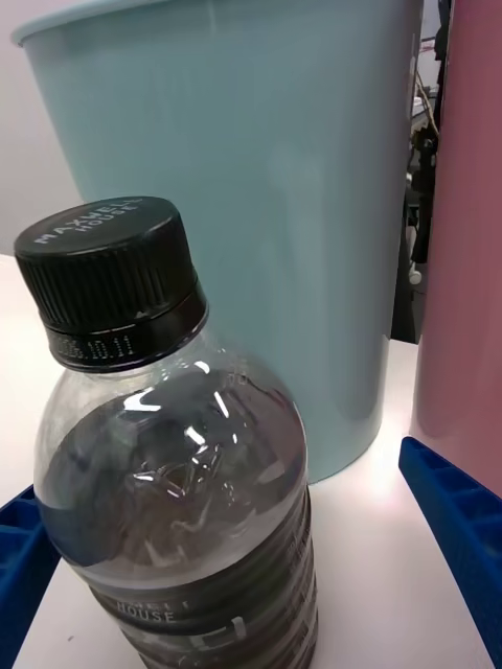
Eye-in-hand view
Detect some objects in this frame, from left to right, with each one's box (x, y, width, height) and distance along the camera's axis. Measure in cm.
light blue bin: [15, 0, 406, 481], 12.3 cm
clear plastic bottle: [16, 198, 301, 471], 8.2 cm
pink bin: [412, 0, 90, 497], 16.7 cm

